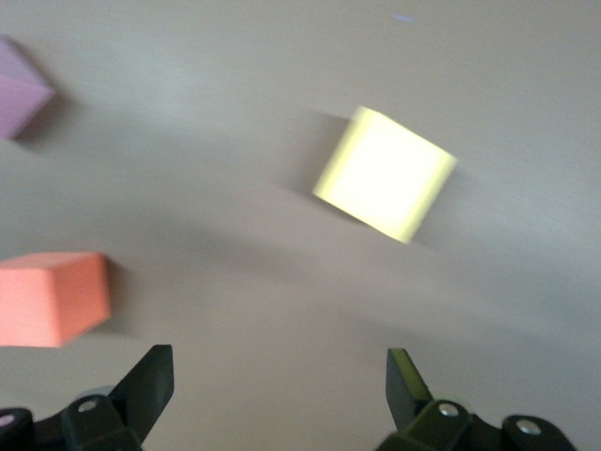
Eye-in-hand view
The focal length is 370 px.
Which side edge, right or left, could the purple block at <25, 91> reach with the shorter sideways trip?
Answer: left
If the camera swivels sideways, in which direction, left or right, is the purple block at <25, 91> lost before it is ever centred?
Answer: right
